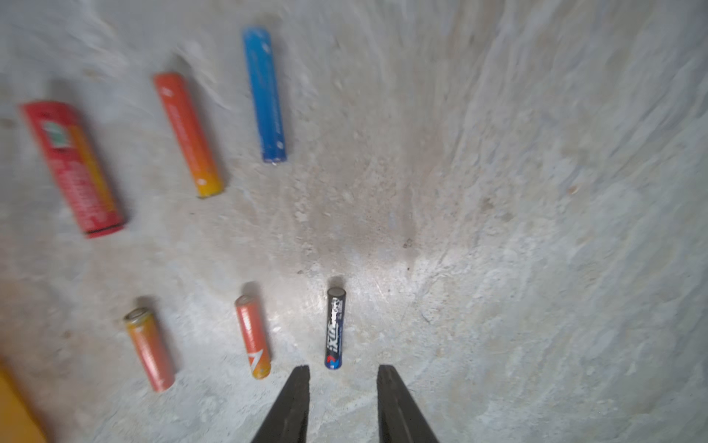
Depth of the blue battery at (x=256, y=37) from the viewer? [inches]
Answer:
4 in
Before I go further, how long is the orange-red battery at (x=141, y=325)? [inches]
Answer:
2 in
